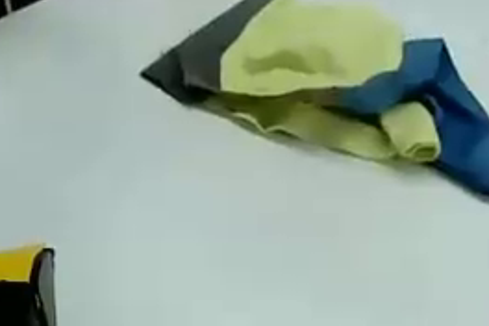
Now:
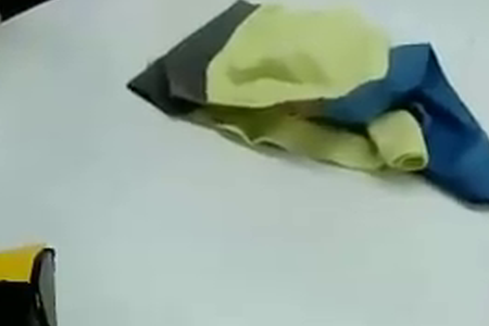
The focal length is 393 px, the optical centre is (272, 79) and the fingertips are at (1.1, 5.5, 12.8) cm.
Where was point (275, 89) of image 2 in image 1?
[289, 79]
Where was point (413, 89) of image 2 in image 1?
[427, 82]
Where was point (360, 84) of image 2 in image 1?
[374, 75]
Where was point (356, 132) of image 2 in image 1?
[369, 122]
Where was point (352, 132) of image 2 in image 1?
[365, 122]
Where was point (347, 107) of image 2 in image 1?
[361, 97]
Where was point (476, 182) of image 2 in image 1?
[488, 174]
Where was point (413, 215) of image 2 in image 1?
[424, 207]
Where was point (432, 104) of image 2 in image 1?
[444, 97]
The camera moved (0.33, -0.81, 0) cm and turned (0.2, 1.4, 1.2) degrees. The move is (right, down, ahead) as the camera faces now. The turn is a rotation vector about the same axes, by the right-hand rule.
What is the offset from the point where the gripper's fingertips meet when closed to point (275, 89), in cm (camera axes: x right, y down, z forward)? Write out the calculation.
In image 1: (289, 79)
Lens distortion: small
Without the rotation = (289, 79) rotated by (-0.2, -1.4, -1.2) degrees = (279, 80)
Parallax in y = 80 − 89 = -9 px, too small to triangulate
Depth by eye ≈ 36.1 cm
Right of the camera = (x − centre x) × depth / focal length = (275 − 272) × 36.1 / 393 = 0.3 cm
Down from the camera = (y − centre y) × depth / focal length = (89 − 79) × 36.1 / 393 = 0.9 cm
From the fingertips = (right, down, depth) − fingertips = (0.3, 0.9, 36.1) − (1.1, 5.5, 12.8) = (-0.8, -4.6, 23.3) cm
Between the fingers? no
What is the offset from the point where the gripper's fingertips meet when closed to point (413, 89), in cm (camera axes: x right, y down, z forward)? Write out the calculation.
In image 1: (427, 82)
Lens distortion: small
Without the rotation = (427, 82) rotated by (-0.2, -1.4, -1.2) degrees = (416, 80)
Parallax in y = 80 − 89 = -9 px, too small to triangulate
Depth by eye ≈ 34.2 cm
Right of the camera ≈ 12.9 cm
Down from the camera ≈ 1.0 cm
From the fingertips = (right, down, depth) − fingertips = (12.9, 1.0, 34.2) − (1.1, 5.5, 12.8) = (11.8, -4.5, 21.4) cm
Between the fingers? no
